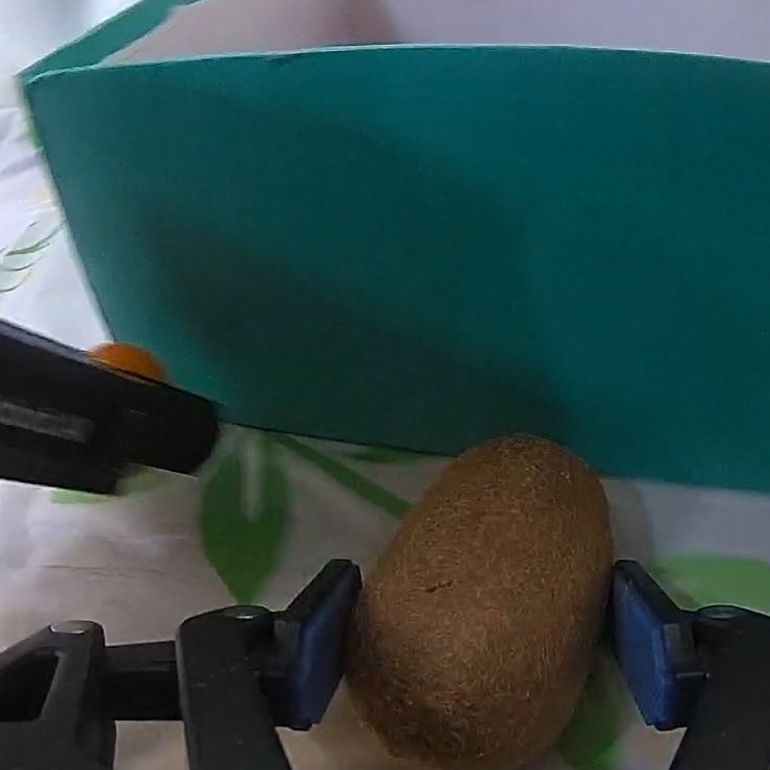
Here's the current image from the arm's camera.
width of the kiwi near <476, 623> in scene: 0.037m
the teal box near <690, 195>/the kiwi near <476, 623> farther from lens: the teal box
